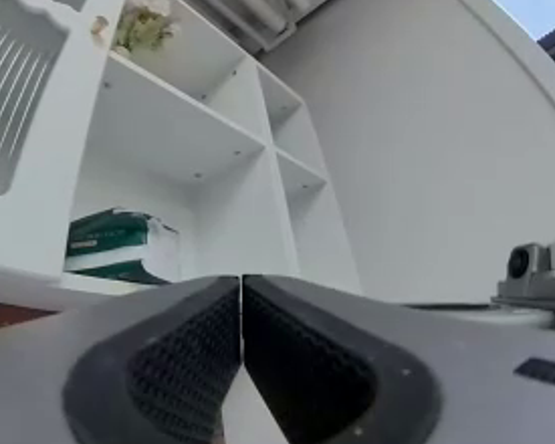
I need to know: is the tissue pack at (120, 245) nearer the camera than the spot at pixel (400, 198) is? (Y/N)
Y.

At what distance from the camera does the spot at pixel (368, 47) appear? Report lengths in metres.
1.312 metres.

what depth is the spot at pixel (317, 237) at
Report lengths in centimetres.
92.8 centimetres.

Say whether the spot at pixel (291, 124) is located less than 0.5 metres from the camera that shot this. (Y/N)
N.

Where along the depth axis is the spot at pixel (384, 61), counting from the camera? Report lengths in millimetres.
1257 millimetres.

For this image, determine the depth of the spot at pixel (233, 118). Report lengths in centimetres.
78.0 centimetres.

